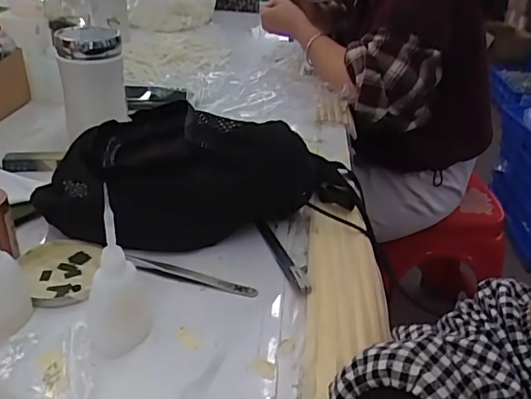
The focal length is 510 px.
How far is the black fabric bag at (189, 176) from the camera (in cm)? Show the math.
Opposite edges: (43, 216), (302, 138)
Real size ≈ 25.1 cm
Size in the image = √((302 - 43)² + (216 - 138)²) = 270 px
Depth = focal length × real size / size in the image = 510 × 25.1 / 270 = 47.4 cm
